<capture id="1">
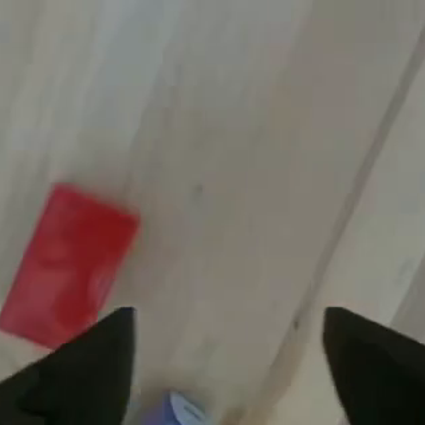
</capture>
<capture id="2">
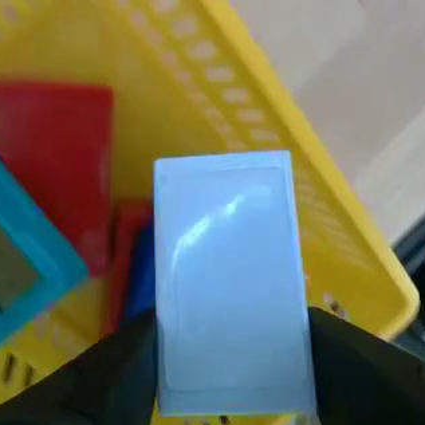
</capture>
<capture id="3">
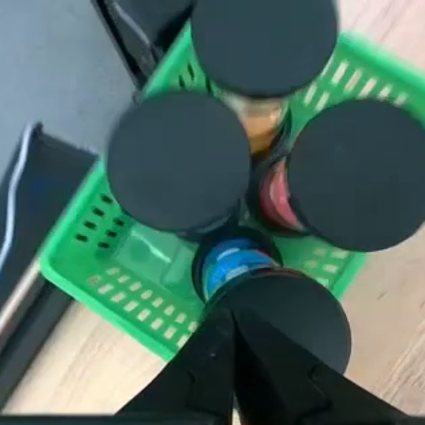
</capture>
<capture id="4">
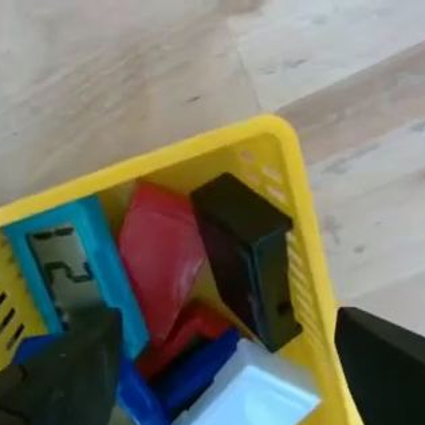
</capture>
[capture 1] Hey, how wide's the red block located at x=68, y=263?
I'd put it at 33 mm.

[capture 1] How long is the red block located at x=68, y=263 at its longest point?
I'd guess 59 mm.

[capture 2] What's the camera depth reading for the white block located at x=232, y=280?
About 97 mm.

